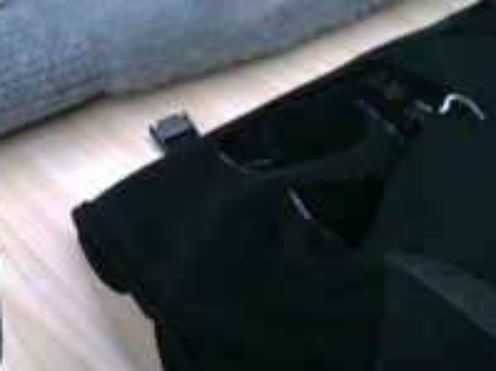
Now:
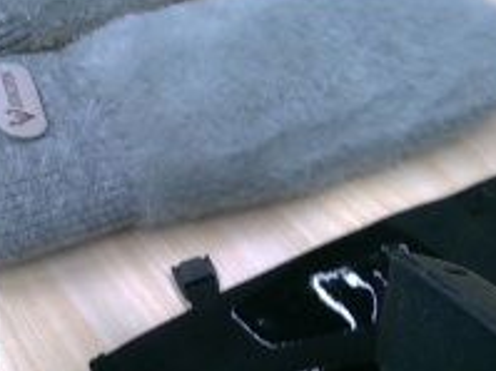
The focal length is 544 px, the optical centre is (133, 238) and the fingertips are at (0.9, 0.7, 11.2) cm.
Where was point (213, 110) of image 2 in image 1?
out of view
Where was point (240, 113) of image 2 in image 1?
out of view
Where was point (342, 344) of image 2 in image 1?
[334, 165]
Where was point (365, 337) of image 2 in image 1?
[357, 156]
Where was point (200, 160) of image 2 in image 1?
[163, 6]
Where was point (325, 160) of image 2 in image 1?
[291, 5]
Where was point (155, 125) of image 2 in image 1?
out of view
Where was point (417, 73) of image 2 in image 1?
out of view
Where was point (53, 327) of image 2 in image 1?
[32, 199]
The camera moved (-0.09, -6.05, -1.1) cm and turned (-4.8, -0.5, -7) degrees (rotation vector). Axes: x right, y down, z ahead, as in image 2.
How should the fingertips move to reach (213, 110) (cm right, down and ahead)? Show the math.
Same point in image 1: out of view, so can't triangulate
Depth ≈ 18.4 cm
Right of the camera = (x − centre x) × depth / focal length = (213 − 133) × 18.4 / 544 = 2.7 cm
Down from the camera = (y − centre y) × depth / focal length = (110 − 238) × 18.4 / 544 = -4.3 cm
From the fingertips = (right, down, depth) − fingertips = (2.7, -4.3, 18.4) − (0.9, 0.7, 11.2) = (1.8, -5.0, 7.2) cm
Would the fingertips close on that exact spot? no
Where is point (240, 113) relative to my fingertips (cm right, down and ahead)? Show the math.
Same point in image 1: out of view, so can't triangulate
Depth ≈ 18.3 cm
Right of the camera = (x − centre x) × depth / focal length = (240 − 133) × 18.3 / 544 = 3.6 cm
Down from the camera = (y − centre y) × depth / focal length = (113 − 238) × 18.3 / 544 = -4.2 cm
From the fingertips = (right, down, depth) − fingertips = (3.6, -4.2, 18.3) − (0.9, 0.7, 11.2) = (2.7, -4.9, 7.1) cm
Would the fingertips close on that exact spot? no
